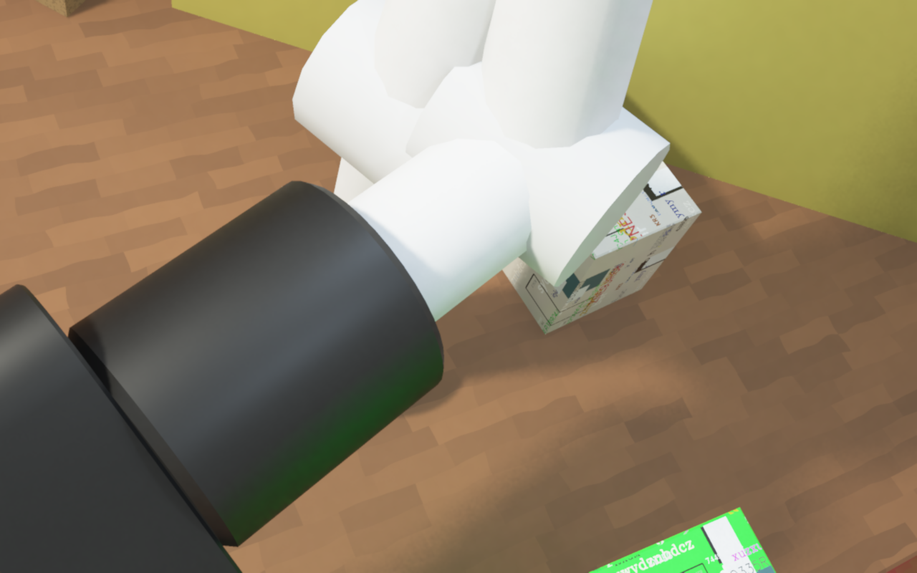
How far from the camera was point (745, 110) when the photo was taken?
557 millimetres

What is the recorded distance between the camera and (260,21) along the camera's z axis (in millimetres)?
573

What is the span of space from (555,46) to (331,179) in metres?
0.29

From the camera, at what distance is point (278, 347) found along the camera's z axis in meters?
0.24

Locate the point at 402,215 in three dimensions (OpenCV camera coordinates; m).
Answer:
(-0.016, -0.020, 0.276)

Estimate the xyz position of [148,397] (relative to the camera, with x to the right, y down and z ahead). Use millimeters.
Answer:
(-73, 26, 231)

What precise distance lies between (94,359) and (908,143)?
475 mm

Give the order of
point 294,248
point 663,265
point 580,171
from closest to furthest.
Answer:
1. point 294,248
2. point 580,171
3. point 663,265

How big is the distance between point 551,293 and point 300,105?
213 mm

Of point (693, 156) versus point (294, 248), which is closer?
point (294, 248)

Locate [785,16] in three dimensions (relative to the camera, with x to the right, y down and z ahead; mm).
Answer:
(166, -137, 499)

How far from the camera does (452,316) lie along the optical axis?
0.52m

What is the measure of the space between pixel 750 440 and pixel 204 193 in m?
0.32

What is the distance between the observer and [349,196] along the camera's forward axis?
35.8 centimetres

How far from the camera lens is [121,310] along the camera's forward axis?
247 millimetres

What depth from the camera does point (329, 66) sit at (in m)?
0.31

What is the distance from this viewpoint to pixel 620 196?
289mm

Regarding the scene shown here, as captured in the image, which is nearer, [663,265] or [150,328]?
[150,328]

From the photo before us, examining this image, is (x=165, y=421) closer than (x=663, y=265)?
Yes

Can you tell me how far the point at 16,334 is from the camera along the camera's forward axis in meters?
0.23

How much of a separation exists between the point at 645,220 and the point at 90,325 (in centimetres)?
29.6

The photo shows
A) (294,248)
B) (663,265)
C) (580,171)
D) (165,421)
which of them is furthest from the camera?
(663,265)

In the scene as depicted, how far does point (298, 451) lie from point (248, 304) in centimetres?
3.9
